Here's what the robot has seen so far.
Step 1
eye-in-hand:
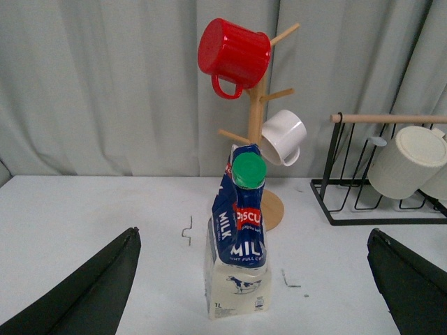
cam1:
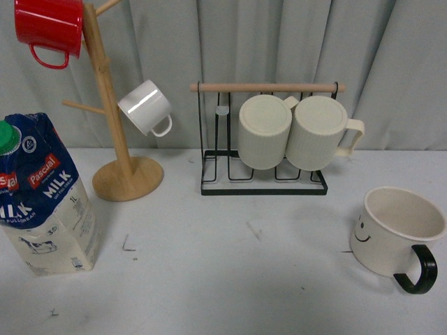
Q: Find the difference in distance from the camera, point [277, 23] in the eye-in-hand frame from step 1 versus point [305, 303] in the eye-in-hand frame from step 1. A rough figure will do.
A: approx. 74 mm
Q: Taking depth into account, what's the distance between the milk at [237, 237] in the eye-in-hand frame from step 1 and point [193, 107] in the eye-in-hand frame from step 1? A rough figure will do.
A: approx. 307 mm
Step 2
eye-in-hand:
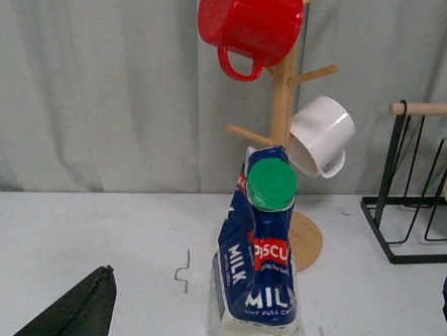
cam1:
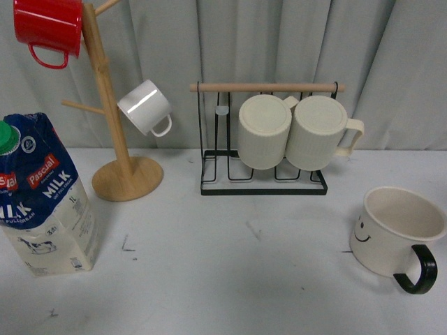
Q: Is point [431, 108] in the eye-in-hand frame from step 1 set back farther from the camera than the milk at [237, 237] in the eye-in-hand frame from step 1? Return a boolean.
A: true
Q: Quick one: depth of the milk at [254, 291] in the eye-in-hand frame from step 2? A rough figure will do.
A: approx. 254 mm
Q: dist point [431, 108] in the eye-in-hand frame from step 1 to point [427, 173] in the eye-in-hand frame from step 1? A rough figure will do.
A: approx. 170 mm
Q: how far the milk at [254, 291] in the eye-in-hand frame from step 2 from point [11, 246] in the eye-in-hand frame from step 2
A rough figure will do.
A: approx. 384 mm
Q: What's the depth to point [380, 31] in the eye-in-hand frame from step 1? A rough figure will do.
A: approx. 439 mm
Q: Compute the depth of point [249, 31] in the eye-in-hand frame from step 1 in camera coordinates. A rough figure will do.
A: approx. 337 mm
